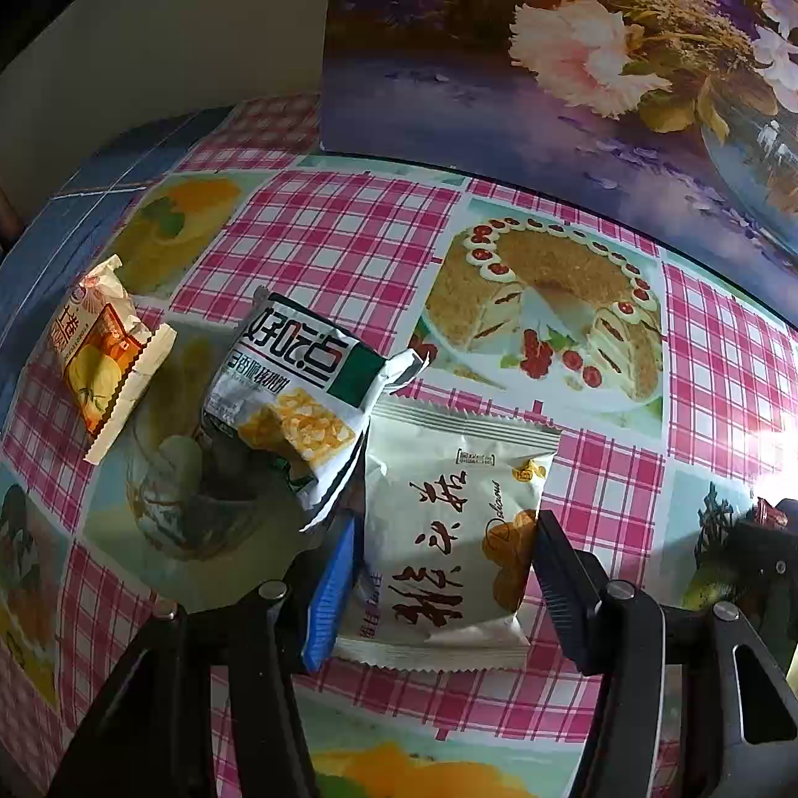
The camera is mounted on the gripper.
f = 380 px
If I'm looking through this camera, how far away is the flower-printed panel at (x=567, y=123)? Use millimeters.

roughly 152 mm

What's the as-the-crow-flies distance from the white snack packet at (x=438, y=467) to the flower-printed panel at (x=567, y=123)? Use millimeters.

roughly 196 mm

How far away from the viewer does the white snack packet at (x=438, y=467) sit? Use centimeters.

roughly 12.0 cm

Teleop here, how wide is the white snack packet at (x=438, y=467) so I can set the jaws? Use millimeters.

roughly 52 mm

